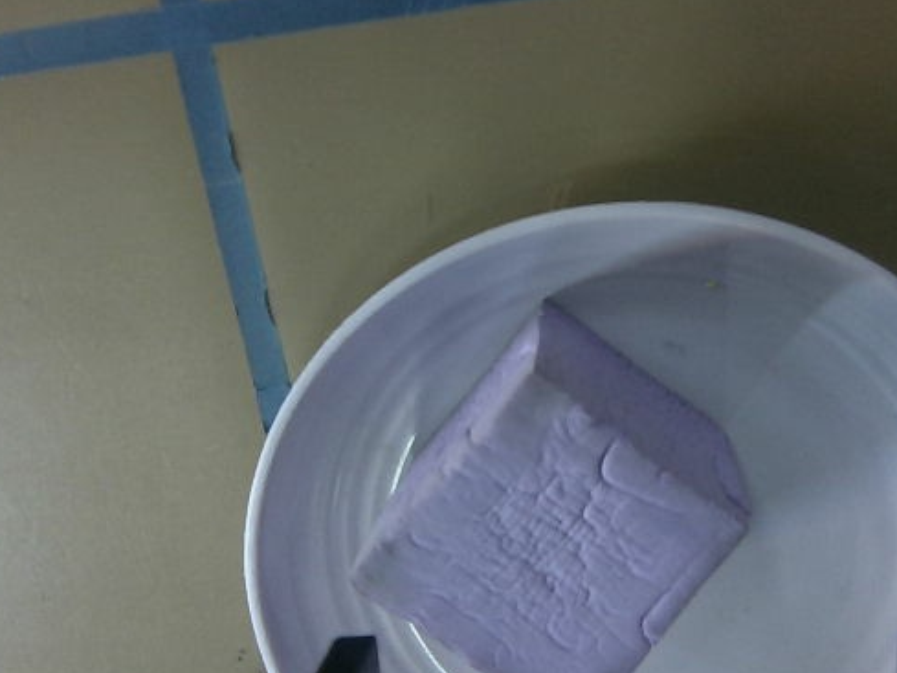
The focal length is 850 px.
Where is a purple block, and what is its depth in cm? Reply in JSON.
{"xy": [553, 540], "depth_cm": 17.7}
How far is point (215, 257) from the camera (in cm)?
22.2
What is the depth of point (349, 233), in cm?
21.9
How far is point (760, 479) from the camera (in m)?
0.23
